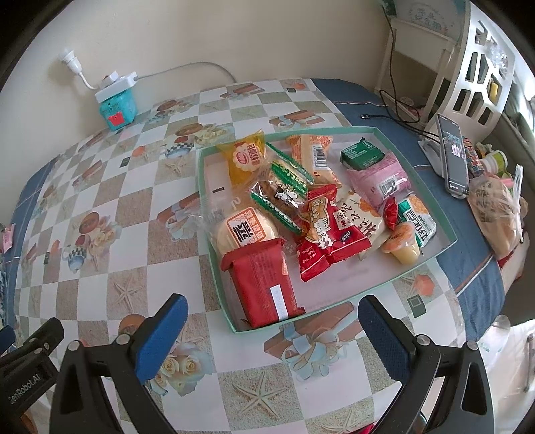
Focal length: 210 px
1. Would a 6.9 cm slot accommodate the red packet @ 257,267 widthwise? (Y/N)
Y
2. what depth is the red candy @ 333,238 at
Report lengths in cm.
18 cm
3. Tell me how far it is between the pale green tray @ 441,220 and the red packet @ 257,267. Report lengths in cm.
26 cm
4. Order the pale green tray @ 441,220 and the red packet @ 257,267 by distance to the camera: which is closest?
the red packet
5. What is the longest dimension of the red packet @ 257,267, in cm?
7 cm
